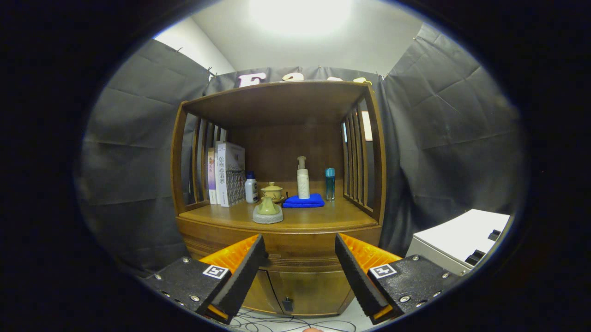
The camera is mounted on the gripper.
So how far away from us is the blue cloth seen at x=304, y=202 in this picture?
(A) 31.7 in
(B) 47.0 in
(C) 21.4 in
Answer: (C) 21.4 in
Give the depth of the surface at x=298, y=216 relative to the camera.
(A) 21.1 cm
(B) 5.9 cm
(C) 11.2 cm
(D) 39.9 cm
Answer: (D) 39.9 cm
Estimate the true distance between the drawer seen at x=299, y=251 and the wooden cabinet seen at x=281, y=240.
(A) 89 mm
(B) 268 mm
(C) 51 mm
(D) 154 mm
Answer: (C) 51 mm
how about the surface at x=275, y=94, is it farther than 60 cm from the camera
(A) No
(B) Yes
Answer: (A) No
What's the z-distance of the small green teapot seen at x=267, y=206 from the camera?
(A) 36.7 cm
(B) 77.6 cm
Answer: (A) 36.7 cm
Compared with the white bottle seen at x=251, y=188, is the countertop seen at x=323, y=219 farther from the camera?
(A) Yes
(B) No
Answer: (B) No
